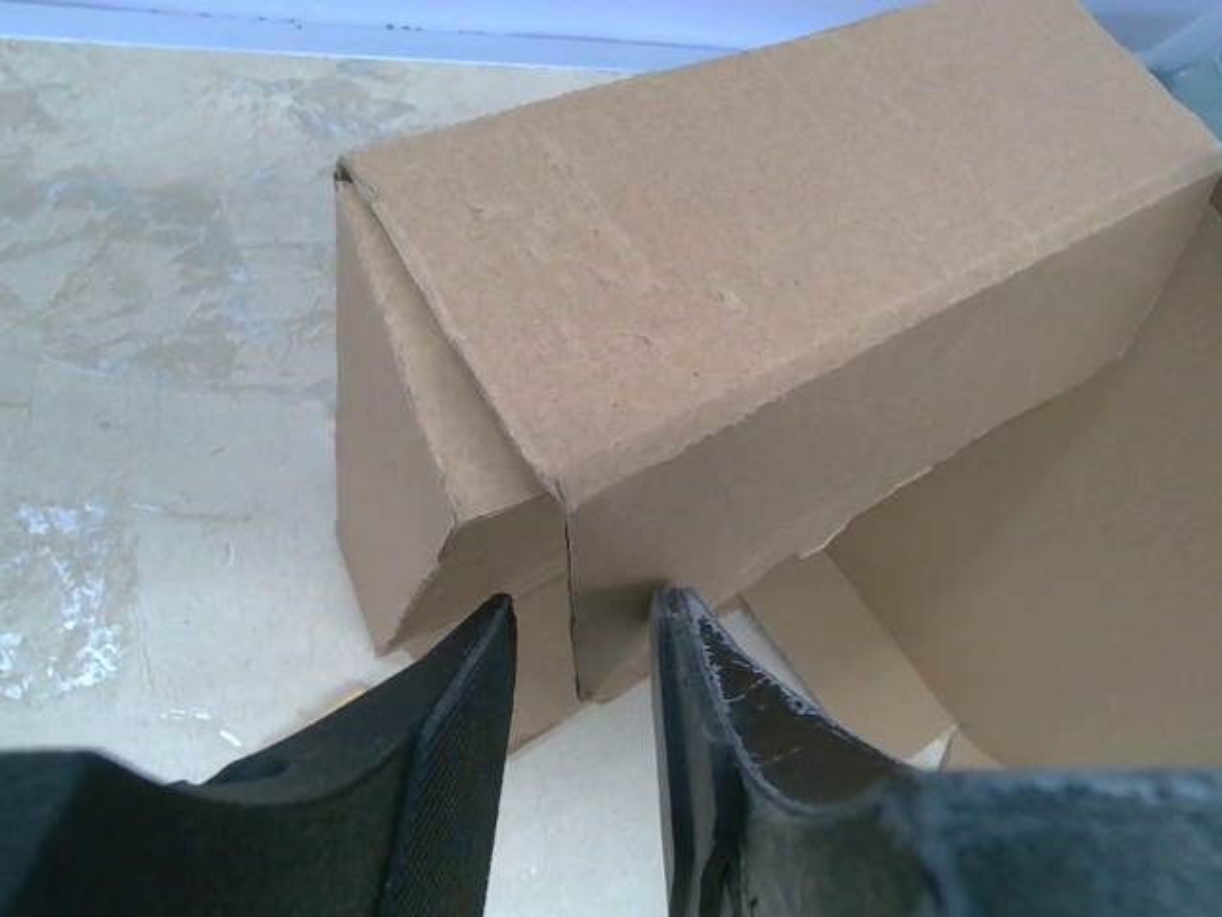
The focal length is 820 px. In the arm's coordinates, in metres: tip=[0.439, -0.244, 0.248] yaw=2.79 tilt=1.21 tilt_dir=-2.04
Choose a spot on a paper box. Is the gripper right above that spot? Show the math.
Paper box: at (724, 277)
Going straight down, the gripper lands at: (594, 600)
Offset right in the picture ≈ 0.012 m
Offset up in the picture ≈ 0.049 m
Picture right, in the arm's axes = (cos(yaw), sin(yaw)) = (cos(2.79), sin(2.79)) = (-0.939, 0.344)
Picture up, in the arm's axes = (-sin(yaw), cos(yaw)) = (-0.344, -0.939)
Move = offset right × picture right + offset up × picture up = 0.012 × (-0.939, 0.344) + 0.049 × (-0.344, -0.939) = (-0.028, -0.042) m
New position = tip + move = (0.439, -0.244) + (-0.028, -0.042) = (0.411, -0.286) m
Length of the move = √((-0.028)² + (-0.042)²) = 0.050 m
Lined up (within 0.02 m)? 0.050 ≥ 0.02, so no
